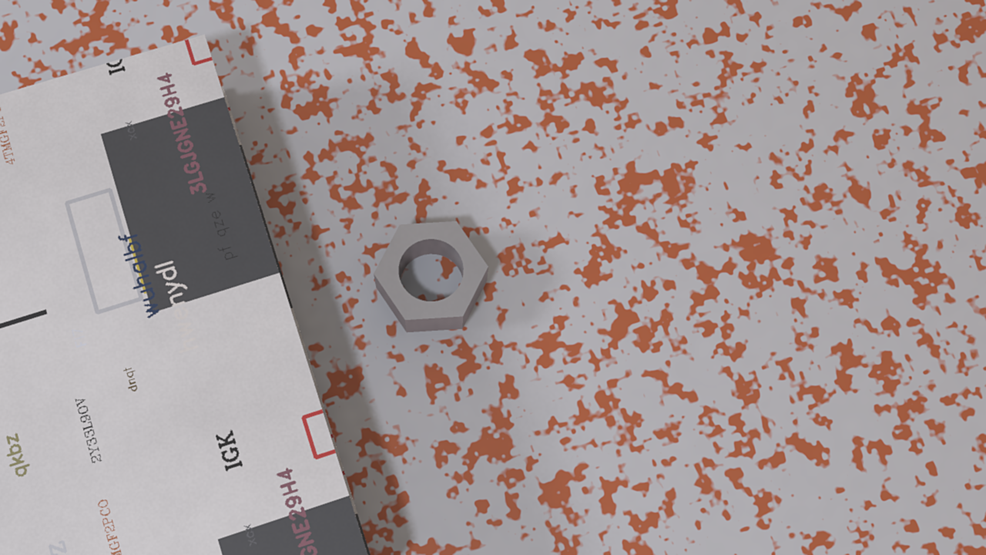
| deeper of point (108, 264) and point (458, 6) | point (458, 6) |
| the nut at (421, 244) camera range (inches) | 16 |
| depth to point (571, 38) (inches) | 17 |
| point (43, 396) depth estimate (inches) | 14 |
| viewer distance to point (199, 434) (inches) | 14 |
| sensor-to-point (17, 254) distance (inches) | 15 |
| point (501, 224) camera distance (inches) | 16 |
